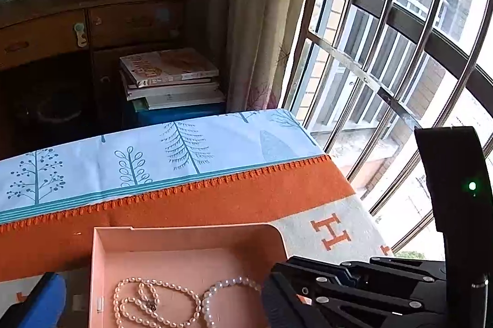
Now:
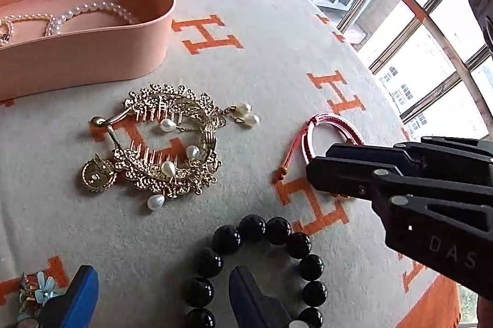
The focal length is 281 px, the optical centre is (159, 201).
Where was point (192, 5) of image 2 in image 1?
hidden
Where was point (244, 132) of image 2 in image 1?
out of view
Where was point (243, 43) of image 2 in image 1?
hidden
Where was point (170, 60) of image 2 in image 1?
out of view
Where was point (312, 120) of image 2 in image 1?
out of view
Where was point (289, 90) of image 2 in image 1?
out of view
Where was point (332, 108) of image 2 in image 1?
out of view
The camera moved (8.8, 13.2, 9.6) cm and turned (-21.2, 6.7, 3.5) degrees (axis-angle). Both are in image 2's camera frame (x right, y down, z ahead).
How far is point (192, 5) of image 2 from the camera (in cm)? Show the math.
In image 1: hidden, so can't triangulate
Estimated depth ≈ 19.7 cm
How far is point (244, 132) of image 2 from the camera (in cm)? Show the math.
In image 1: out of view, so can't triangulate
Estimated depth ≈ 16.5 cm
